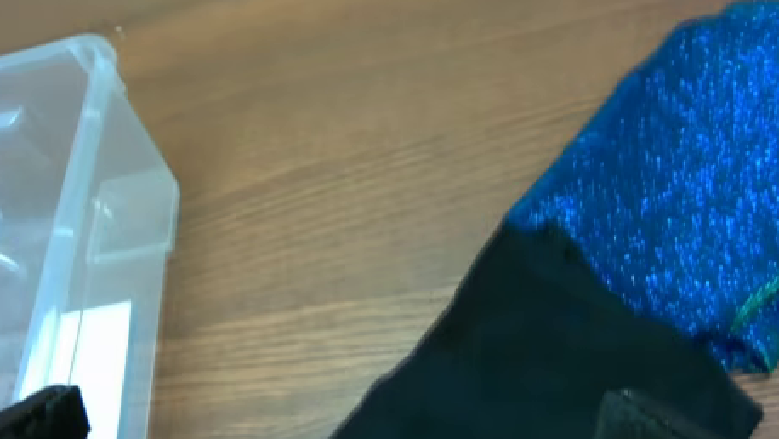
The gap between the jaw tips and the sparkly blue cloth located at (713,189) is about 30.0 cm.
